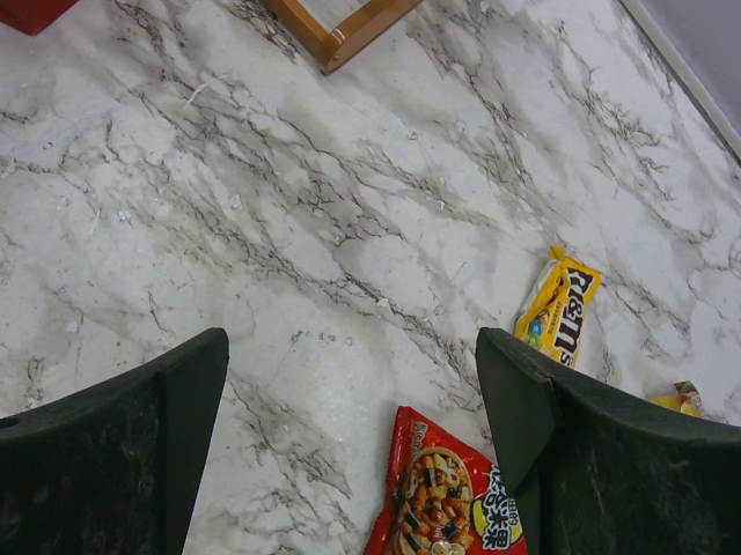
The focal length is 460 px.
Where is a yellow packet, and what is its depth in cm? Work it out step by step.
Pixel: (557, 312)
Edge pixels: (531, 292), (585, 315)
Apparent span = √((585 - 531)² + (315 - 292)²) = 59 px
Real span ≈ 4.5 cm
Distance = focal length · real span / apparent span = 460 · 4.5 / 59 = 35.1 cm
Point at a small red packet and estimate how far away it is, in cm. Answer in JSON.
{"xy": [446, 497], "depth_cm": 26.8}
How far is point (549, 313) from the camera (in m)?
0.337
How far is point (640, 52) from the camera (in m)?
0.448
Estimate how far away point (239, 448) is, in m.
0.281
